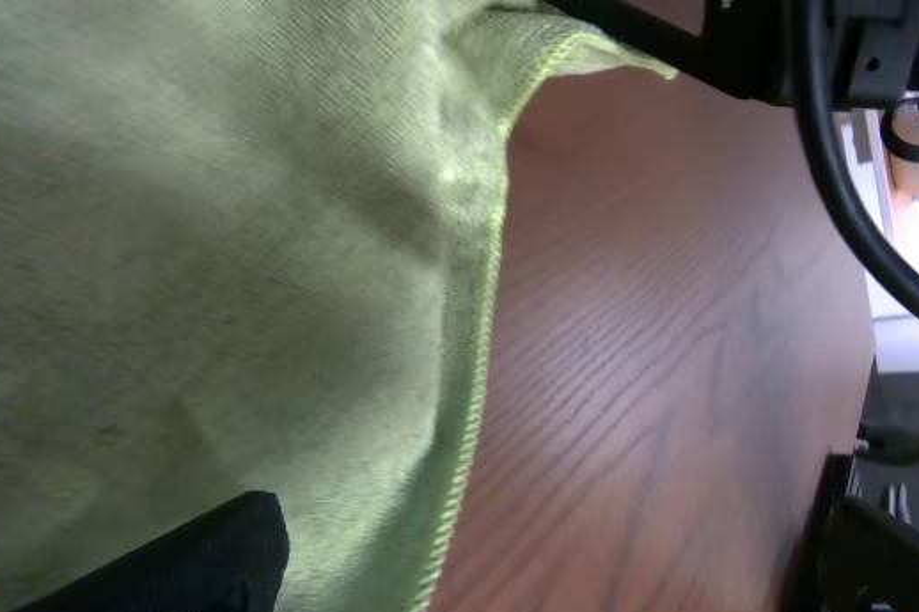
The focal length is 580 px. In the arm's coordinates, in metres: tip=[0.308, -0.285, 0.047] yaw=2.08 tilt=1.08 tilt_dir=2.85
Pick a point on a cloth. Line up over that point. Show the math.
Cloth: pixel (208, 233)
Where the gripper would land: (355, 502)
Gap right in the image ≈ -0.035 m
Gap up in the image ≈ 0.053 m
Image right, in the arm's axes = (cos(yaw), sin(yaw)) = (cos(2.08), sin(2.08)) = (-0.487, 0.873)
Image up, in the arm's axes = (-sin(yaw), cos(yaw)) = (-0.873, -0.487)
Move = gap right · image right + gap up · image up = -0.035 · (-0.487, 0.873) + 0.053 · (-0.873, -0.487) = (-0.029, -0.056) m
Goal = tip + move = (0.308, -0.285) + (-0.029, -0.056) = (0.279, -0.341) m
Distance to move = √((-0.029)² + (-0.056)²) = 0.063 m
Lined up already (within 0.02 m)? 0.063 ≥ 0.02, so no
